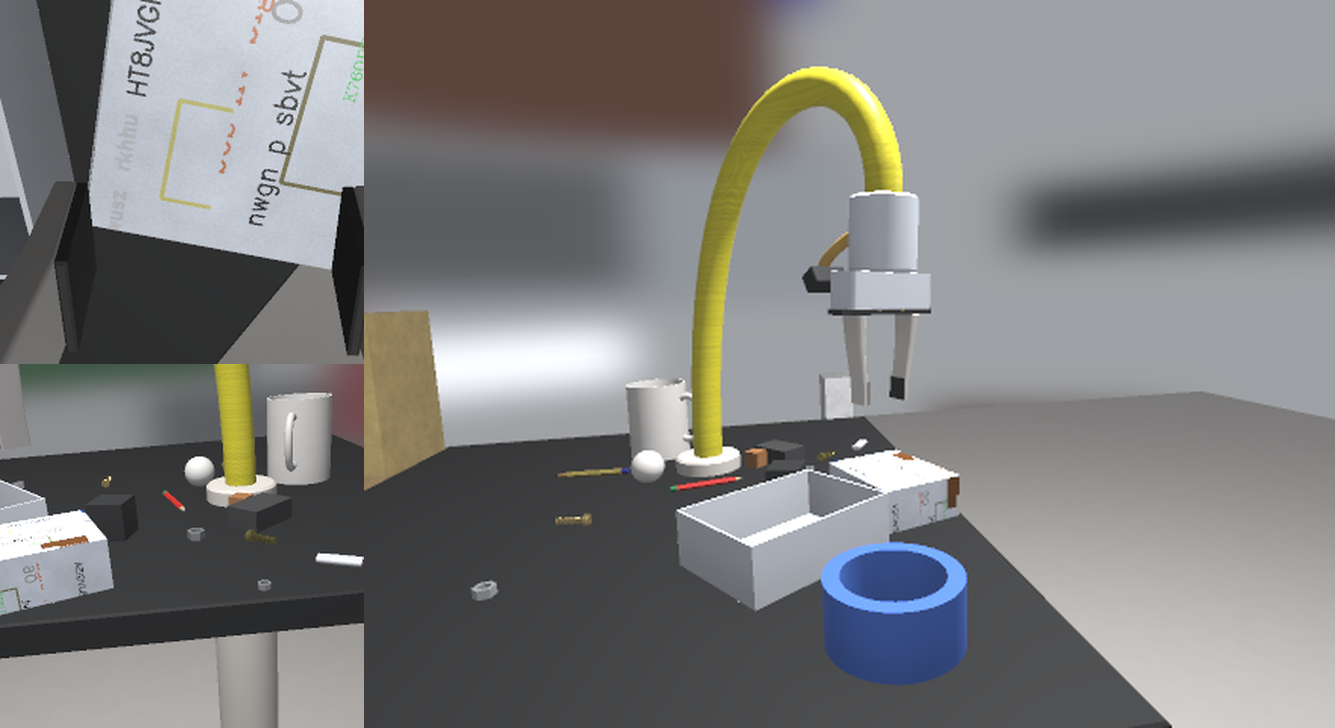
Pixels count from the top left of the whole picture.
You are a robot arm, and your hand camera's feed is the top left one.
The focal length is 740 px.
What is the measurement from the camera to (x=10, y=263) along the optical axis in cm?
26.2

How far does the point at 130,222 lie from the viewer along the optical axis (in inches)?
9.81

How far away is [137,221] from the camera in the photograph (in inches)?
9.79

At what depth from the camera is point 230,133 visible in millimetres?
228

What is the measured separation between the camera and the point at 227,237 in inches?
9.82
